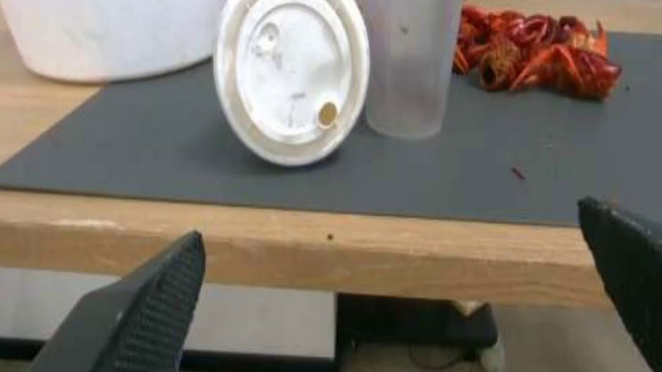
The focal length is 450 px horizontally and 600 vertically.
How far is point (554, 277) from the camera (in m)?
0.22
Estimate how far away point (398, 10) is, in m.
0.28
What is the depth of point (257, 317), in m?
1.14
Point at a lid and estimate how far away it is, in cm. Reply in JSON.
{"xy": [291, 62], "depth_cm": 24.9}
